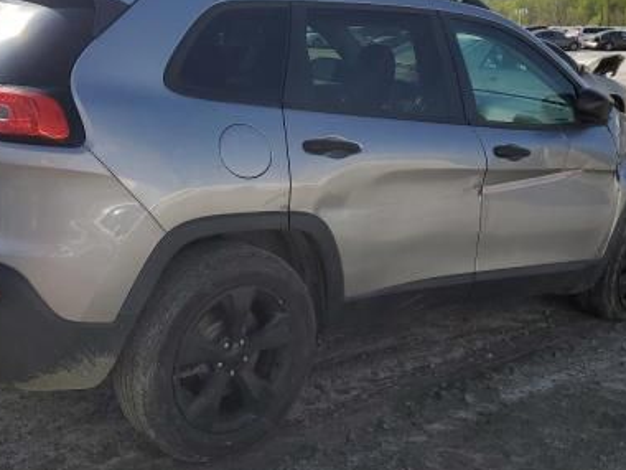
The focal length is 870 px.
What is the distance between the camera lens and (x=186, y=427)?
318 centimetres

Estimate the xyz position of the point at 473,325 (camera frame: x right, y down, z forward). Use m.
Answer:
(0.88, 0.50, 4.88)

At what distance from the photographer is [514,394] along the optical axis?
4.06 metres

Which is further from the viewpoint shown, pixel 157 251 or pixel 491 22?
pixel 491 22

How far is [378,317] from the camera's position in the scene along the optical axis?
12.4 ft

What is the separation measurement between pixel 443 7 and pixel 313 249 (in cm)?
134

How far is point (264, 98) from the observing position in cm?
320

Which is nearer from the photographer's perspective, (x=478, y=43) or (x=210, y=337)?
(x=210, y=337)

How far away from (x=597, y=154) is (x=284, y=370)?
2154 mm

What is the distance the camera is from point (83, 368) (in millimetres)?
2921

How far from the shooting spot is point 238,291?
318 centimetres

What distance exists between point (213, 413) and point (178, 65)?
4.21 feet

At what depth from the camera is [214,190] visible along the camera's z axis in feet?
9.84

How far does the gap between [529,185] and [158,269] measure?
2.00m

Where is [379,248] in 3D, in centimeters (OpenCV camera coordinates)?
(27, 5, 360)

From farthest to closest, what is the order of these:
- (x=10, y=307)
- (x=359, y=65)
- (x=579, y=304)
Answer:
(x=579, y=304)
(x=359, y=65)
(x=10, y=307)

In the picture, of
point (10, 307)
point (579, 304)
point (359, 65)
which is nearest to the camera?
point (10, 307)

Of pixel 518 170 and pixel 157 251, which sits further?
pixel 518 170

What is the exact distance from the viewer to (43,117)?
2704 millimetres

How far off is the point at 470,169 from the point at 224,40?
50.9 inches

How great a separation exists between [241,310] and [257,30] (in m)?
1.06

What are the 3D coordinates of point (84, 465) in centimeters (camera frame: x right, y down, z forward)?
(-85, 85, 322)

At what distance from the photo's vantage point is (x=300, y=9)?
3419 mm
